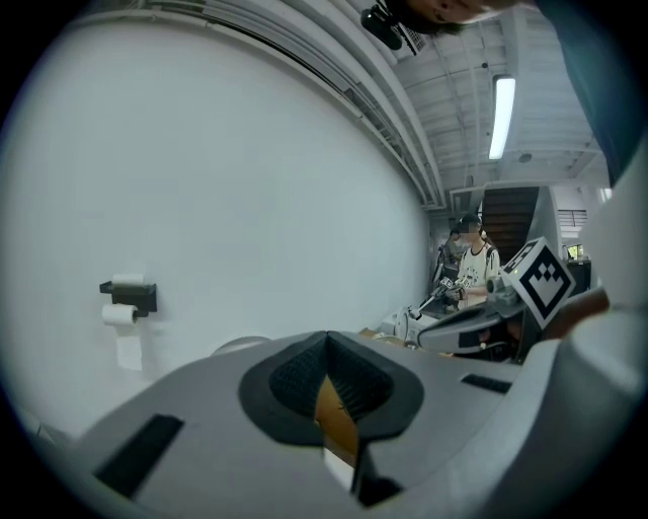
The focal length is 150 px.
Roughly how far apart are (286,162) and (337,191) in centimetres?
38.8

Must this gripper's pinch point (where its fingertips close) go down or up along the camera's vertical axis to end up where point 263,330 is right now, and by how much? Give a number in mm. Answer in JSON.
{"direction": "down", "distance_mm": 268}

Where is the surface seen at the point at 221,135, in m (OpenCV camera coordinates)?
(-0.431, -0.513, 0.455)

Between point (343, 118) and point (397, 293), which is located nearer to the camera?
point (343, 118)

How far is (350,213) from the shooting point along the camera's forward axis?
1.05 metres

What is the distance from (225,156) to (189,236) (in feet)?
1.14

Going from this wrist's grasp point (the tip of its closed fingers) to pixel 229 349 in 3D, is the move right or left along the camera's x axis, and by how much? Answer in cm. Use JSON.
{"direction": "left", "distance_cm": 28.7}

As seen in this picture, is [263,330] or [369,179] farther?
[369,179]

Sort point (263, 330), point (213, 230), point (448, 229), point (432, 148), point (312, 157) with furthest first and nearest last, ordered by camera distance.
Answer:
point (448, 229) > point (432, 148) > point (312, 157) > point (263, 330) > point (213, 230)

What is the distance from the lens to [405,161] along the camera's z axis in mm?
1670

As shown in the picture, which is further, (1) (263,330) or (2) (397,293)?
(2) (397,293)

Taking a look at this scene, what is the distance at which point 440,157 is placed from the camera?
5.802 feet

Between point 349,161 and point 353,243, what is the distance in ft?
2.10

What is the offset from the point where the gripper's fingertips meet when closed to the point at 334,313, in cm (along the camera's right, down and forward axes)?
(5.3, 29.5, 81.9)

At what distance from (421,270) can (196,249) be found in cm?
319.5

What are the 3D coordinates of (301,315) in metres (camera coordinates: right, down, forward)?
(-0.123, 0.296, 0.754)

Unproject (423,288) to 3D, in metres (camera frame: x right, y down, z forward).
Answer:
(2.069, 0.625, 2.841)

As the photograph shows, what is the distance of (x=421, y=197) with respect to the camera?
2543 millimetres

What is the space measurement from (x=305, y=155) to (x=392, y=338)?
1289 millimetres

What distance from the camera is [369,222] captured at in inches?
48.01

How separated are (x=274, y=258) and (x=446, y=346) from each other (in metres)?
0.65

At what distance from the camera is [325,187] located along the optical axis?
0.87m

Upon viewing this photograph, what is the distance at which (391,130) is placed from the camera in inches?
49.84

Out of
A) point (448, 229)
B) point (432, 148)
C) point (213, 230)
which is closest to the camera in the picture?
point (213, 230)

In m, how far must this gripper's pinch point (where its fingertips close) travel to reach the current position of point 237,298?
0.57

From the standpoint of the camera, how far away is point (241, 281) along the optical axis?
0.56 meters

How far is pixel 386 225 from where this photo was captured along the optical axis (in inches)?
57.47
